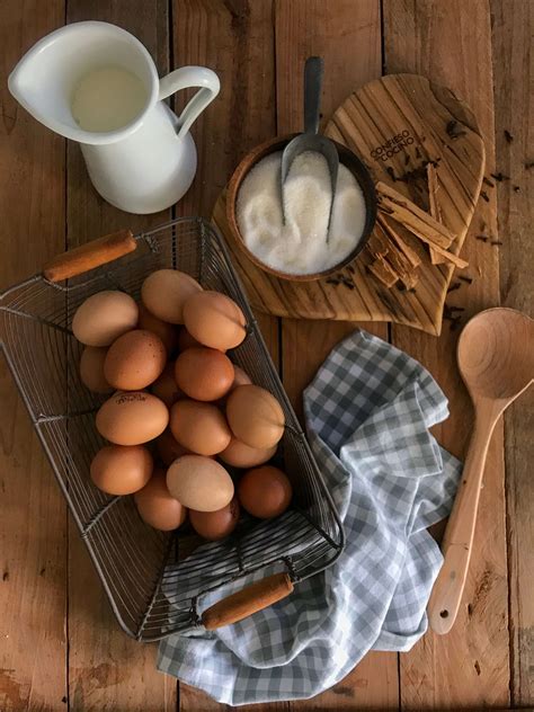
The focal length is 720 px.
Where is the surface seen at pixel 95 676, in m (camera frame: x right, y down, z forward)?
(-0.17, 0.32, 0.72)

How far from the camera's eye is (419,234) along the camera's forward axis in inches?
28.4

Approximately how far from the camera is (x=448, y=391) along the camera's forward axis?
74cm

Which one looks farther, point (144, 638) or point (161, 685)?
point (161, 685)

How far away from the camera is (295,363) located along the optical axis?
74 cm

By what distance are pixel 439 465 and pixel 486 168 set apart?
0.32 m

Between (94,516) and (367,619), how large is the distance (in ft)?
0.90

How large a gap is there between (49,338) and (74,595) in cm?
26

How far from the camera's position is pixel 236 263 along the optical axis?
73 cm

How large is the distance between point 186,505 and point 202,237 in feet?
0.85

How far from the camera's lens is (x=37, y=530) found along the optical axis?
2.39ft

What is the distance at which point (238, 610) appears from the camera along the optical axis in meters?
0.57

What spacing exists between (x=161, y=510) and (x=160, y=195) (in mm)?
303

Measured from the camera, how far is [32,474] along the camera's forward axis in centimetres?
73

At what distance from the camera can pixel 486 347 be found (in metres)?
0.73

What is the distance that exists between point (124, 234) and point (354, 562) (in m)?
0.37

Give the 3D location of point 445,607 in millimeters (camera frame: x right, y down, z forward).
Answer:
(177, 250, 717)

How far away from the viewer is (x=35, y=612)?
725mm

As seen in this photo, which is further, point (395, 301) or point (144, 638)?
point (395, 301)

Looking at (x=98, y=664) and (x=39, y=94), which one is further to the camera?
(x=98, y=664)

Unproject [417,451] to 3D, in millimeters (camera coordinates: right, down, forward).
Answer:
(147, 93, 704)
